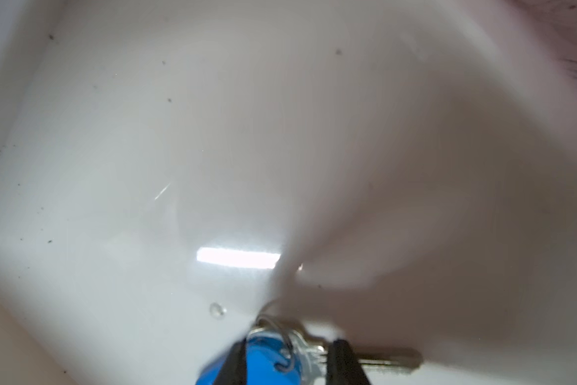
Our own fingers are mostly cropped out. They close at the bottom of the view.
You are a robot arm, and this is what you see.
1. How far do I shift left or right to line up with the metal blade located at 388,360?
0.03 meters right.
2. What is the Euclidean distance from the gripper fingertips to the blue tag located at 264,376?
0.02 meters.
